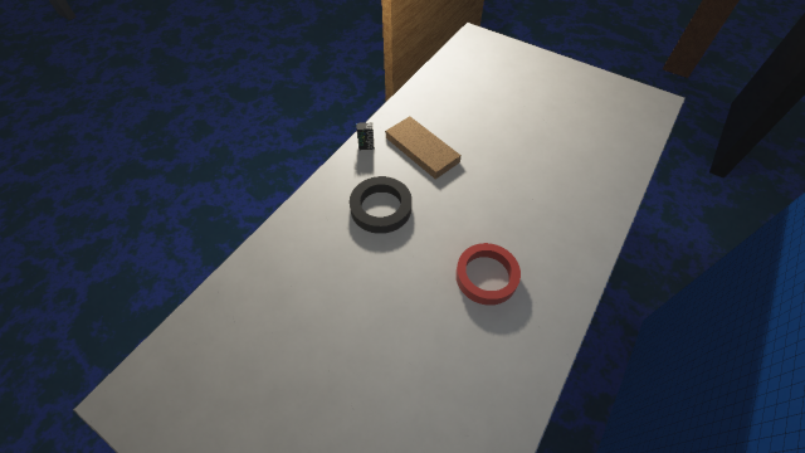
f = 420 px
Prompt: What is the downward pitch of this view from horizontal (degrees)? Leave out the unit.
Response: 56

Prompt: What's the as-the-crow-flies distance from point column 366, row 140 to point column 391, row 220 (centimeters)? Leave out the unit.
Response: 20.4

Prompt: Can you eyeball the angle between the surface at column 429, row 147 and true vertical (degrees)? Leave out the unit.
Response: 90

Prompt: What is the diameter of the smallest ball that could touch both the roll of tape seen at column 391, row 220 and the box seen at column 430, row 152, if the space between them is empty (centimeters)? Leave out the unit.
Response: 6.7

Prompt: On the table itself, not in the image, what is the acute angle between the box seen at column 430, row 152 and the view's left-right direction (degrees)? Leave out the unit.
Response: 49

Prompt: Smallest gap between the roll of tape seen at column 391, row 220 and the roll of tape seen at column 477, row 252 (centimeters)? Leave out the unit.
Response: 12.3

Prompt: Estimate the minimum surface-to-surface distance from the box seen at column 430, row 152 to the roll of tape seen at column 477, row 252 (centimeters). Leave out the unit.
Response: 17.5

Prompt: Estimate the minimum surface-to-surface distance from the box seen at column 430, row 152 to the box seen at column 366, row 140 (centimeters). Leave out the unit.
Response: 2.7

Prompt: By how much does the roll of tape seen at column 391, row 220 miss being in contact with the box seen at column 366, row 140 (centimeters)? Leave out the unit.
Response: 9.5

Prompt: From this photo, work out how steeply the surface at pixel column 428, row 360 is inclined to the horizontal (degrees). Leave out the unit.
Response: 0

